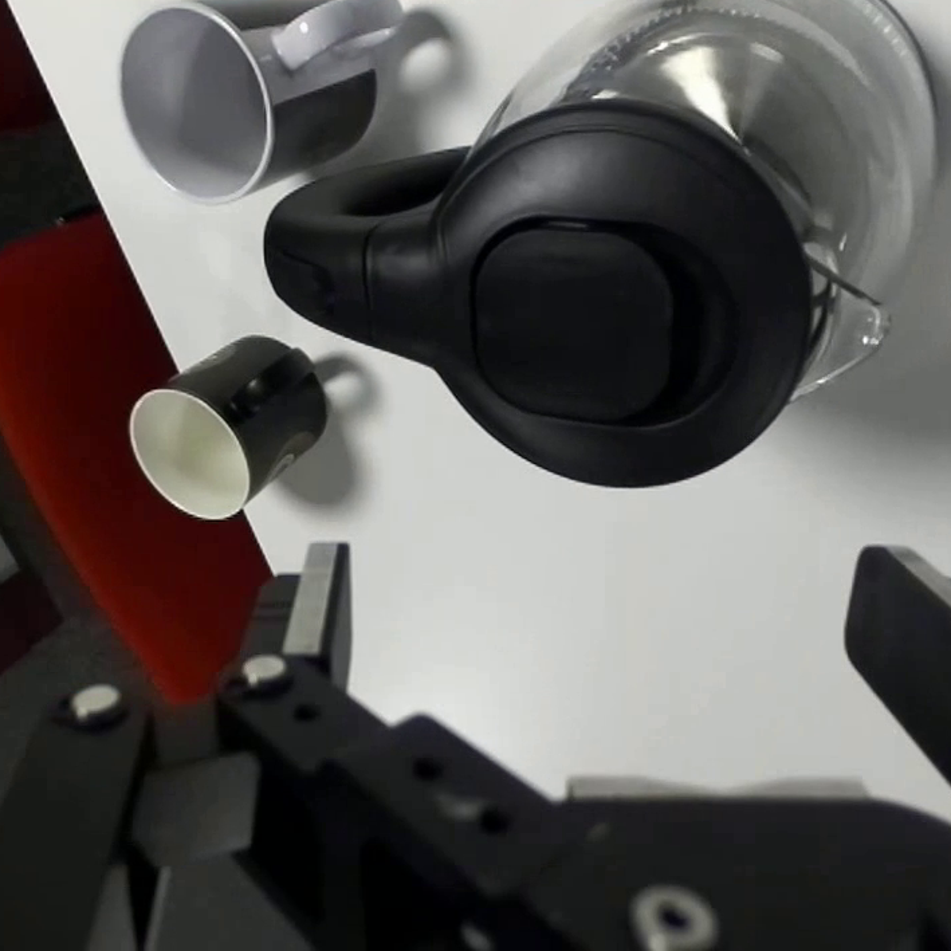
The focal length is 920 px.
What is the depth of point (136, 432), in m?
0.566
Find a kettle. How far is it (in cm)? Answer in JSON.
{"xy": [627, 264], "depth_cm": 23.2}
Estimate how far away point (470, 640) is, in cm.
64.3
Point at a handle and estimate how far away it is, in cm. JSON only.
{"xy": [353, 251], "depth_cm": 27.9}
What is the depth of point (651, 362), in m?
0.241
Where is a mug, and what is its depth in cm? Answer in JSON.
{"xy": [299, 34], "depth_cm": 39.4}
